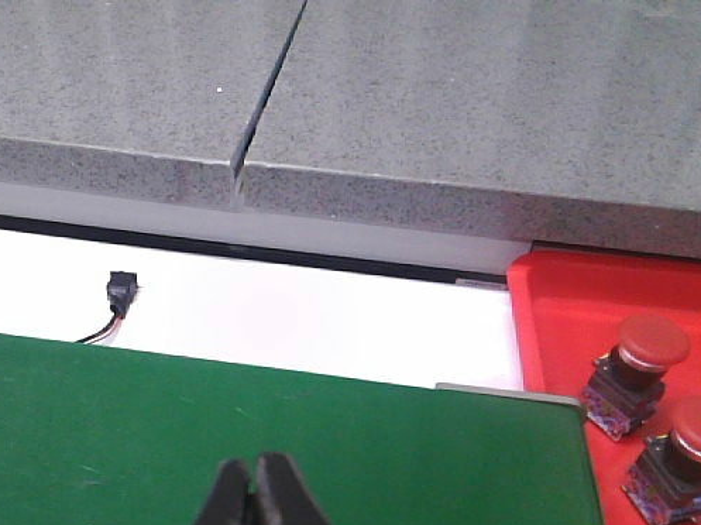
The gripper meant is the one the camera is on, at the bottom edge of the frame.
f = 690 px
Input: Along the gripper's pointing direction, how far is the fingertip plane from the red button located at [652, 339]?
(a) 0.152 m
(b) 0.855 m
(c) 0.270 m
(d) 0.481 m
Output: c
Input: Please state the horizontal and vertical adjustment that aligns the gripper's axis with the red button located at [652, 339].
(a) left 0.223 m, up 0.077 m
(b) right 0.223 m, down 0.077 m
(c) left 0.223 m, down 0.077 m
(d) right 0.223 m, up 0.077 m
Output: b
